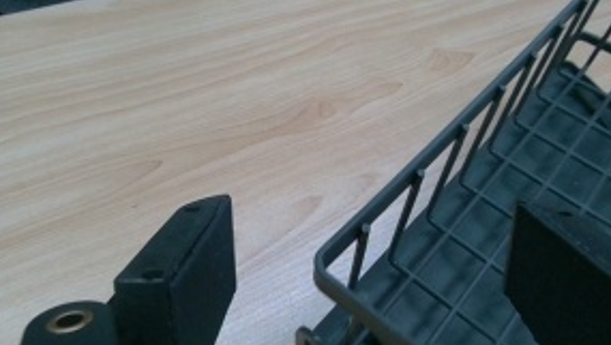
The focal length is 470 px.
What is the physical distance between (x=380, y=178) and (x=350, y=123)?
4.5 centimetres

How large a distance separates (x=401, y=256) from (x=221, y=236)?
0.156 meters

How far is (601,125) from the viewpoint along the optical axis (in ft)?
0.956

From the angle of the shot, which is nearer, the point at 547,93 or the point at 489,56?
the point at 547,93

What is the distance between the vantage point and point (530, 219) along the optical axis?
8.7 cm

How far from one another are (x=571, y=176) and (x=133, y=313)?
0.261 metres

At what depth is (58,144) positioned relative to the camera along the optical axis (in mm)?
271

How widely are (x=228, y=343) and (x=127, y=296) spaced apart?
0.495ft

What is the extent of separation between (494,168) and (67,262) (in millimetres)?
230

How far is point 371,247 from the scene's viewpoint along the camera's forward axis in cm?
23.7

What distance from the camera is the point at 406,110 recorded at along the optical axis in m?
0.301

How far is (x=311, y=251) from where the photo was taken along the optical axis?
9.25 inches

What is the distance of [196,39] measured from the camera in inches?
13.25

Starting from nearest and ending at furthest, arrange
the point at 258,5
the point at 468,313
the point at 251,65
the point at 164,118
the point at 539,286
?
the point at 539,286 < the point at 468,313 < the point at 164,118 < the point at 251,65 < the point at 258,5

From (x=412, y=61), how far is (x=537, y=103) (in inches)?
3.52

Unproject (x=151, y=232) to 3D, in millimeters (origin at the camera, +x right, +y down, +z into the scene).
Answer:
(-78, 31, 238)

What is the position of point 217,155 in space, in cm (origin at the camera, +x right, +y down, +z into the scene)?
(-5.0, -0.9, 27.1)

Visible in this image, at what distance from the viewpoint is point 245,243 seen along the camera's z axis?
237mm

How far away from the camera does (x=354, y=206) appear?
25.3cm

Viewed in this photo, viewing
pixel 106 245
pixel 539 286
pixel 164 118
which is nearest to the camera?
pixel 539 286

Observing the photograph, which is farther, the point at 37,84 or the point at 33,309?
the point at 37,84

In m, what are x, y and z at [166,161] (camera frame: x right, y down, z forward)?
(-0.078, -0.006, 0.267)

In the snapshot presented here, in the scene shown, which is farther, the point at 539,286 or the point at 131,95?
the point at 131,95
